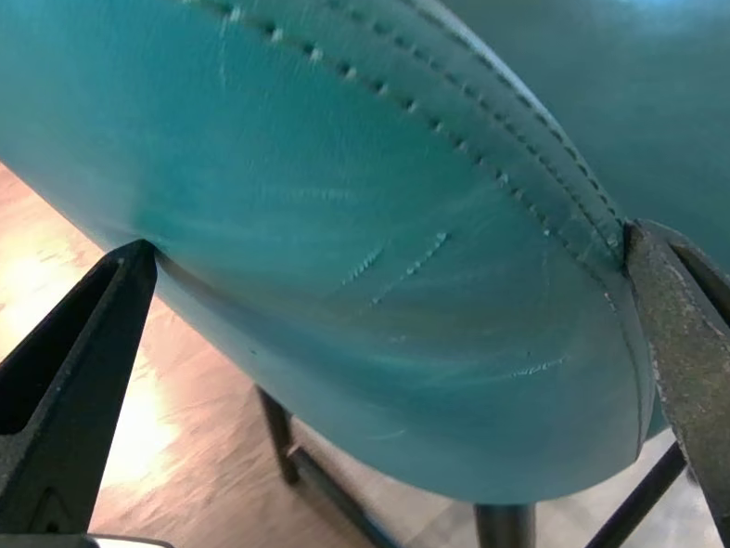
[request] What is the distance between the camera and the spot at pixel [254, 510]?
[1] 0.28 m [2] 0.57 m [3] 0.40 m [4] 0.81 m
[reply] [4] 0.81 m
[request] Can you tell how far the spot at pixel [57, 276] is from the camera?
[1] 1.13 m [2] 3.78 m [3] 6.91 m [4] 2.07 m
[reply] [1] 1.13 m
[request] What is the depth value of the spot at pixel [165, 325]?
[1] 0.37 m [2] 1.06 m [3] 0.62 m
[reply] [2] 1.06 m
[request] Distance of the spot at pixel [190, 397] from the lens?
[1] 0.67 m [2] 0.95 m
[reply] [2] 0.95 m
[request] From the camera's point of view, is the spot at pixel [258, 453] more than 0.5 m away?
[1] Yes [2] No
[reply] [1] Yes
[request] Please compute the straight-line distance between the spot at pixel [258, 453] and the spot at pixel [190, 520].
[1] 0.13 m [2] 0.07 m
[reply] [1] 0.13 m
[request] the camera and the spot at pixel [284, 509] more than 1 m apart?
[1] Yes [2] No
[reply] [2] No
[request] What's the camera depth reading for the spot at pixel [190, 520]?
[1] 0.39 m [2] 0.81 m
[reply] [2] 0.81 m
